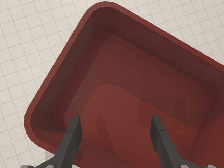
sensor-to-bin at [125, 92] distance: 21.0 cm
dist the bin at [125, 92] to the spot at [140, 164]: 10.1 cm
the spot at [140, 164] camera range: 20.5 cm
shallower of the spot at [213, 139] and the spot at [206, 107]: the spot at [213, 139]
